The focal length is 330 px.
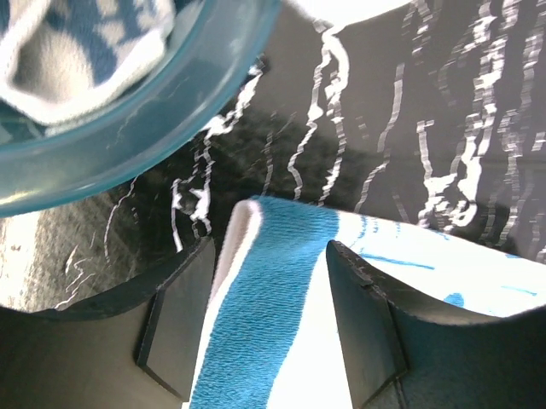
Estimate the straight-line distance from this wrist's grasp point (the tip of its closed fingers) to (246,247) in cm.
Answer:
1.9

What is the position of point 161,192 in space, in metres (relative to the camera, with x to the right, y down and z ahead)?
(-0.053, -0.007, 0.157)

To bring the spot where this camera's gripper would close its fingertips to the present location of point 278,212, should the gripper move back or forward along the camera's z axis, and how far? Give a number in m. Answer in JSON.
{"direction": "forward", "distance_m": 0.022}

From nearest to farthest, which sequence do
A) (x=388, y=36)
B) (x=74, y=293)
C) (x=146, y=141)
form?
(x=146, y=141) → (x=74, y=293) → (x=388, y=36)

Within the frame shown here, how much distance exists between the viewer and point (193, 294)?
11.5 centimetres

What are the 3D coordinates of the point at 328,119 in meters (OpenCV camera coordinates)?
(0.031, -0.050, 0.188)

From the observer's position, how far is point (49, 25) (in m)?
0.10

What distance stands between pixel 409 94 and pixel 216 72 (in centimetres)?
16.5

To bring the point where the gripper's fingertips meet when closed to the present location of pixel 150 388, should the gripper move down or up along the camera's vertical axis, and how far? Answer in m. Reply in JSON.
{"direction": "down", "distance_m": 0.024}

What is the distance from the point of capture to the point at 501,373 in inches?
1.68

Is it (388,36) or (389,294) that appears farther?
(388,36)

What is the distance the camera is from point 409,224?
0.741ft

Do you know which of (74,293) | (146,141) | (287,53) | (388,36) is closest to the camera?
(146,141)

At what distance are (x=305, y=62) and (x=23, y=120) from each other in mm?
131

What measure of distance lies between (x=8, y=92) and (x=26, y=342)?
0.08 m

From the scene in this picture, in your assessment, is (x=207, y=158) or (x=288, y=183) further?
(x=288, y=183)

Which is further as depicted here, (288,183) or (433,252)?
(433,252)

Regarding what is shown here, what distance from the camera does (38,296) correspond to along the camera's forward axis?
0.468 ft

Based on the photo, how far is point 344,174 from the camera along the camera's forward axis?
19.8 cm

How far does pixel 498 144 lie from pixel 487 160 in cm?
1.7

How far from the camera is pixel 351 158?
0.650ft

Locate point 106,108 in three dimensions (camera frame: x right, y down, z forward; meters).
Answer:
(-0.049, -0.029, 0.097)

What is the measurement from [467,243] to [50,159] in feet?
0.82

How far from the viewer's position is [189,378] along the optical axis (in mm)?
114

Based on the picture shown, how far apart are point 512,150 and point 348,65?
167 mm

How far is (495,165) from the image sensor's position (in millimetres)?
254

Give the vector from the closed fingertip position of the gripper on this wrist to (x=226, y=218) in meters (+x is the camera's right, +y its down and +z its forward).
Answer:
(-0.023, -0.014, 0.023)
